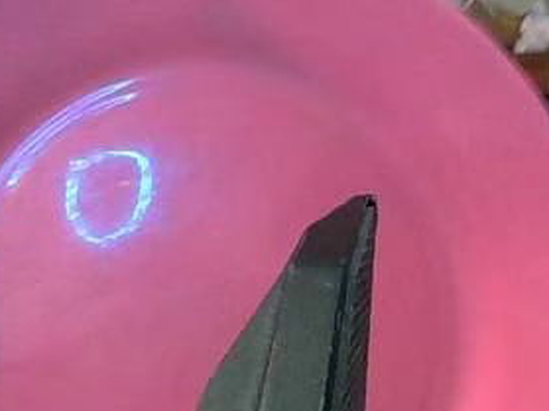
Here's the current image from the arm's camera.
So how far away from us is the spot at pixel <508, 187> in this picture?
Around 16.4 cm
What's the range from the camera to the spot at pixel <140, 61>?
Around 19.7 cm
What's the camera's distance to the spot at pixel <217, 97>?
Around 19.3 cm
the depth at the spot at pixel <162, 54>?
Around 19.5 cm
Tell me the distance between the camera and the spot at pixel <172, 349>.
Around 19.3 cm
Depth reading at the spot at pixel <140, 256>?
Around 19.6 cm
